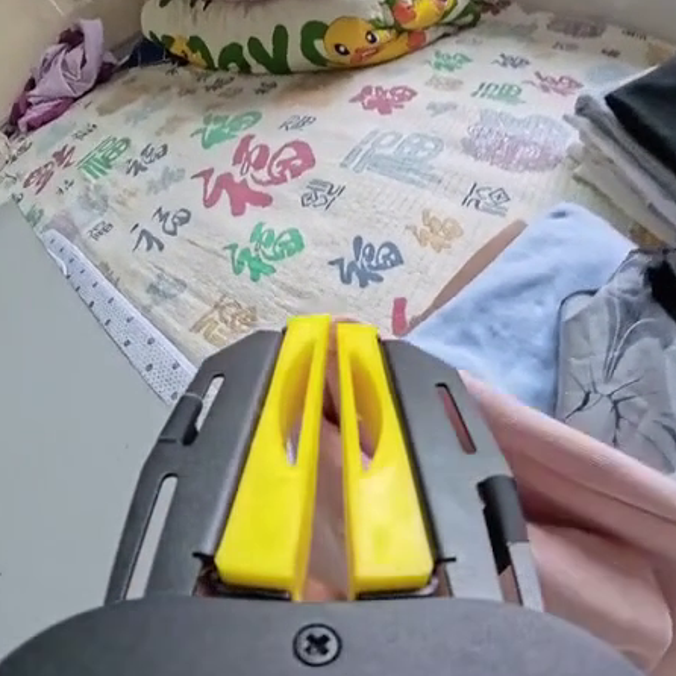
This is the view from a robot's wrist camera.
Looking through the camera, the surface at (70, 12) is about 1290 mm away.
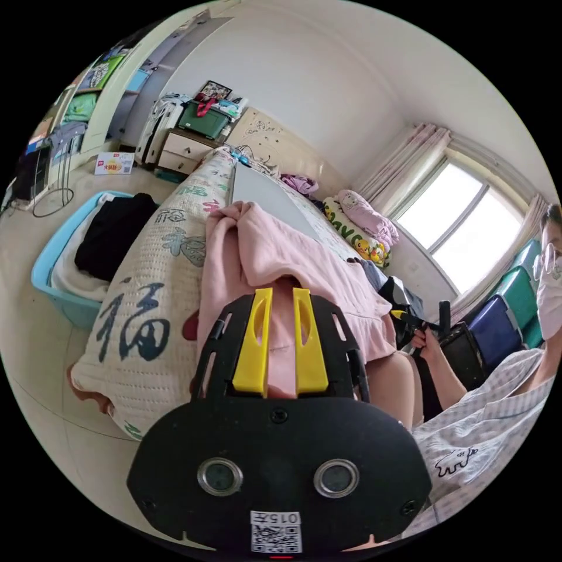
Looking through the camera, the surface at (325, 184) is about 2317 mm away.
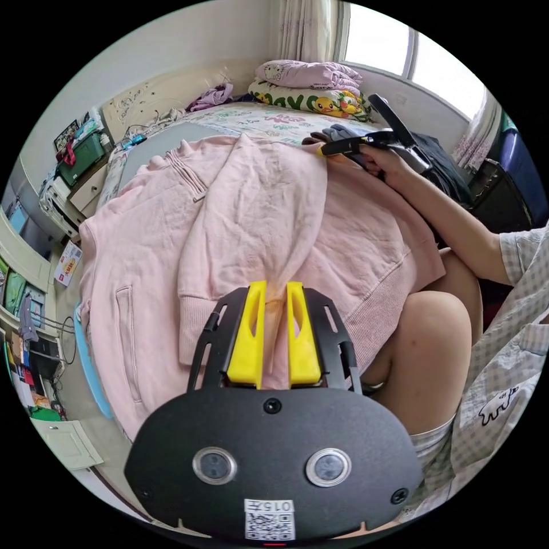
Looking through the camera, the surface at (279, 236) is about 220 mm away.
